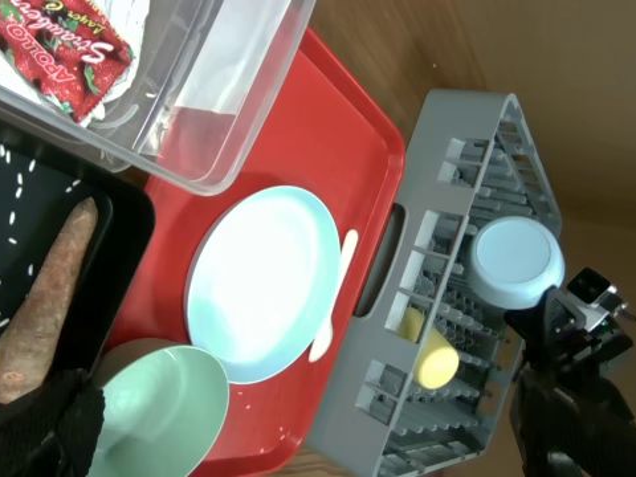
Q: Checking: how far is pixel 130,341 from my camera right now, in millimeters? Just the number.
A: 310
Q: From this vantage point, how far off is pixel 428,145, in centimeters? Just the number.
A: 53.0
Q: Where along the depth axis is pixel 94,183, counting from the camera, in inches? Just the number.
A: 10.5
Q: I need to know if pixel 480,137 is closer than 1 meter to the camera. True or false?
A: True
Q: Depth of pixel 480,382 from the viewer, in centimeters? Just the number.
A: 81.4
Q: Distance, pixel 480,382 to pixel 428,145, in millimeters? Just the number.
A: 508
